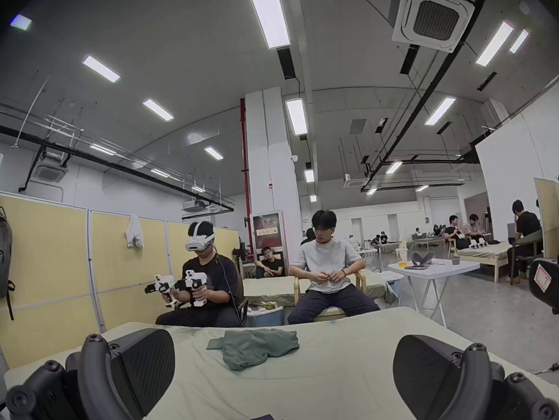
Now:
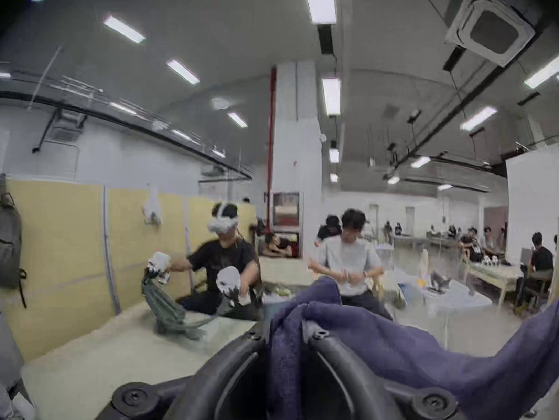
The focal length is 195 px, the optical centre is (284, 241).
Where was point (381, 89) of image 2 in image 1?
[345, 104]
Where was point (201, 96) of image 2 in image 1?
[177, 133]
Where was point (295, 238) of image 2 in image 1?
[279, 257]
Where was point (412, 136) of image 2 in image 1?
[382, 144]
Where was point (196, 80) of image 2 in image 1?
[170, 117]
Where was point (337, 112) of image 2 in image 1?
[306, 131]
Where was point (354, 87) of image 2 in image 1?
[318, 106]
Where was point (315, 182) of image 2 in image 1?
[292, 201]
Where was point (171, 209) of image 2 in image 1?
[152, 235]
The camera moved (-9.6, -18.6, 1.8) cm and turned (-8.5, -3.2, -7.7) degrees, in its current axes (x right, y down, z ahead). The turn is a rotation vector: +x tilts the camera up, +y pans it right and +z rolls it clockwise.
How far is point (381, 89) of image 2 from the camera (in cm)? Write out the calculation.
In image 1: (345, 104)
Lens distortion: too large to triangulate
Estimated depth: about 417.1 cm
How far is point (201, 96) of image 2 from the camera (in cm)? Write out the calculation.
In image 1: (177, 133)
Lens distortion: too large to triangulate
Estimated depth: about 498.3 cm
